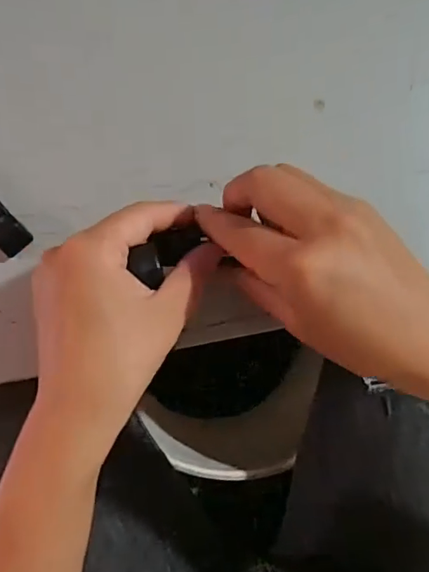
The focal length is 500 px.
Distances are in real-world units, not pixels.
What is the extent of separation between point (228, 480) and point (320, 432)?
4.14 inches

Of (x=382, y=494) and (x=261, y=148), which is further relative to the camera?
(x=382, y=494)

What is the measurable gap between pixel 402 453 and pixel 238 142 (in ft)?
0.894

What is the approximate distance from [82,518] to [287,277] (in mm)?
150

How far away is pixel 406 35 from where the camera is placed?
711 mm

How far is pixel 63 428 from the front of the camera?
0.705 ft

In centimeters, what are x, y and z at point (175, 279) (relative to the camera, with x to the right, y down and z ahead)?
(-1.9, -0.3, 24.0)

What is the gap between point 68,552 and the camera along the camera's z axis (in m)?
0.236

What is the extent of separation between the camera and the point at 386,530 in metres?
0.401

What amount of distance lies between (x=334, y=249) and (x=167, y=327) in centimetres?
8.3

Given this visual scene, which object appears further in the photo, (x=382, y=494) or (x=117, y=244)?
(x=382, y=494)

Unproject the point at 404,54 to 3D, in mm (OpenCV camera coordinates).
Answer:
(274, -333, 720)

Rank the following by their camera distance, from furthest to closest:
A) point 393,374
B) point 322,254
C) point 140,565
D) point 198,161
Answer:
point 140,565 > point 198,161 > point 393,374 > point 322,254

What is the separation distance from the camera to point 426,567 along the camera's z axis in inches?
15.34

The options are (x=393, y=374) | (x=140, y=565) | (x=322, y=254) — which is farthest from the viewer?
(x=140, y=565)

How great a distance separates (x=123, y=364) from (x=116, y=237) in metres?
0.056

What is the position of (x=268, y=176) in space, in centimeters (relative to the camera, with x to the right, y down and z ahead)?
(2.4, -5.0, 22.6)

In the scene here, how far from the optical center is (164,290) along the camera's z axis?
0.770 ft

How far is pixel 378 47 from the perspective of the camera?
2.429 ft

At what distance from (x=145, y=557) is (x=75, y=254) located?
0.945 ft

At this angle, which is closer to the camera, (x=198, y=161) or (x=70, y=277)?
(x=70, y=277)

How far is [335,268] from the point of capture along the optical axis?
0.207m

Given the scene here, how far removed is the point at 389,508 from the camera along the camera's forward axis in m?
0.404
